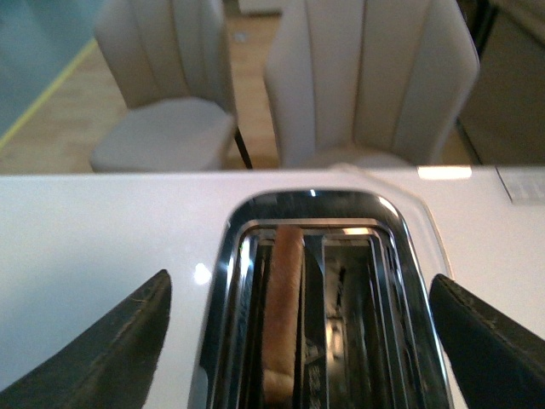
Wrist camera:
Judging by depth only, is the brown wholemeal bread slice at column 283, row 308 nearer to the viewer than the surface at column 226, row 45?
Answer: yes
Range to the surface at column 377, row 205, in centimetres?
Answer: 27.6 centimetres
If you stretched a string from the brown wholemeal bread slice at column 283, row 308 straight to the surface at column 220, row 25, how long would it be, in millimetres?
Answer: 1068 millimetres
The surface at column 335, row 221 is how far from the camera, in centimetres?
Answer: 26.8 centimetres
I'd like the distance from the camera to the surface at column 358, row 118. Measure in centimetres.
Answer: 98.8 centimetres
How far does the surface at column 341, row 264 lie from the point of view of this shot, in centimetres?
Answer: 29.2 centimetres
